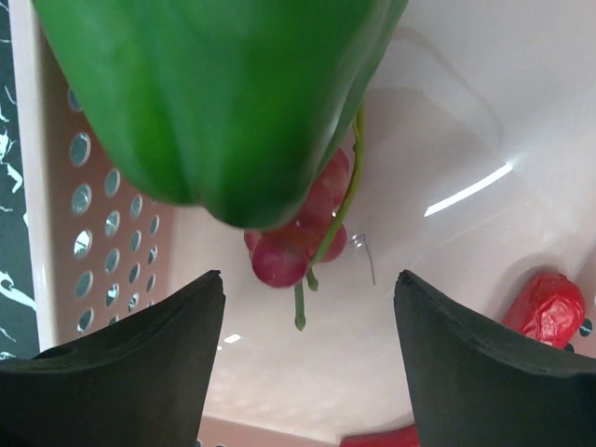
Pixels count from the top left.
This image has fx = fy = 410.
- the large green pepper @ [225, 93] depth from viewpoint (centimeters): 6.8
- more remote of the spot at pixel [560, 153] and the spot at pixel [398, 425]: spot at pixel [398, 425]
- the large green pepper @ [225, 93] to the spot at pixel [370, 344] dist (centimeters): 17.5
